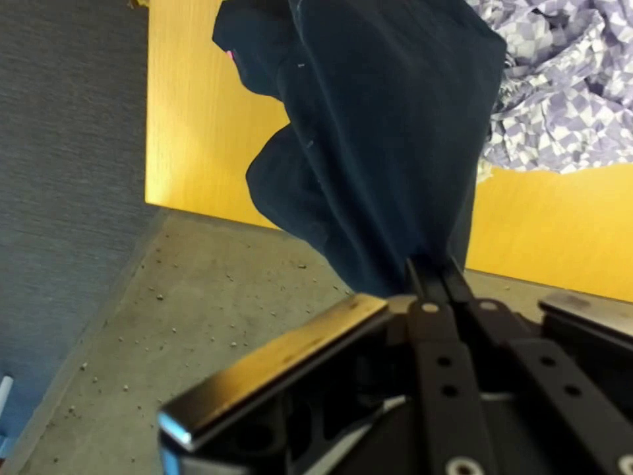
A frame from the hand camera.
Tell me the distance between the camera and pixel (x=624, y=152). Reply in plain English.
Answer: The depth at pixel (x=624, y=152) is 44.9 cm.
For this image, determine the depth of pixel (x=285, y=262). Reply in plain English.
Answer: The photo places pixel (x=285, y=262) at a depth of 60.9 cm.
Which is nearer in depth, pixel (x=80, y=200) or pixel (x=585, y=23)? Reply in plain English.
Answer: Out of pixel (x=80, y=200) and pixel (x=585, y=23), closest to the camera is pixel (x=585, y=23).
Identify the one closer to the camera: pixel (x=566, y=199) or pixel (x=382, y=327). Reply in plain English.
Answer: Of the two, pixel (x=566, y=199) and pixel (x=382, y=327), the one nearest the camera is pixel (x=382, y=327).
